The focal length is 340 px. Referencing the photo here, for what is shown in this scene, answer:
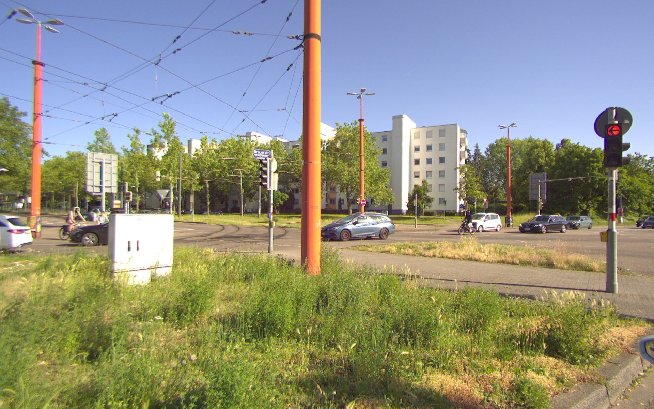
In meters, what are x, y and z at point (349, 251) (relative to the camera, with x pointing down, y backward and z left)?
(1.57, -12.28, -0.75)

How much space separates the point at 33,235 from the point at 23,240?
348 millimetres

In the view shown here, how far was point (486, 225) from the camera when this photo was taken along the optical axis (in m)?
30.2

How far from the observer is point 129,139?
165 feet

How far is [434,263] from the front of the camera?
379 inches

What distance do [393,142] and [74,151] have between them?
6152 centimetres

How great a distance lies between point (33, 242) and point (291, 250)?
9588mm

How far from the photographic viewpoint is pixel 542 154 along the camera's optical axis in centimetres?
7484

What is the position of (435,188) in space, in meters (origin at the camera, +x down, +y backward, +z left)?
(-3.72, -71.13, -22.48)

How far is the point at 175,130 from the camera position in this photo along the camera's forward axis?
4687cm

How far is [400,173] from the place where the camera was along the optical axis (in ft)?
231

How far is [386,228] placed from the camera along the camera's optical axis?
785 inches

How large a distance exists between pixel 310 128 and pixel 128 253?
14.8ft

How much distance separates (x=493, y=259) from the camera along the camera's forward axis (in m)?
10.6

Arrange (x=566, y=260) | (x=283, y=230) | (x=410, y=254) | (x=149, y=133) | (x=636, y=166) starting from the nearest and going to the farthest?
(x=566, y=260) < (x=410, y=254) < (x=283, y=230) < (x=149, y=133) < (x=636, y=166)

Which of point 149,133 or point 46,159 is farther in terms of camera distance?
point 46,159

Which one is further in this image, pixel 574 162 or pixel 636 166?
pixel 636 166

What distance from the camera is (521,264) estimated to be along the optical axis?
9.66 m

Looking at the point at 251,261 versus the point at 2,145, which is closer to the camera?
the point at 251,261

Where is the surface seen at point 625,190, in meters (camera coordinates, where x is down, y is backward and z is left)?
(-2.79, -60.29, -53.27)

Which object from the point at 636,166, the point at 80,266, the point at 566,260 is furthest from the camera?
the point at 636,166

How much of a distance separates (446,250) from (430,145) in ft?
210

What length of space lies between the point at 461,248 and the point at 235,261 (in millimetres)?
7874
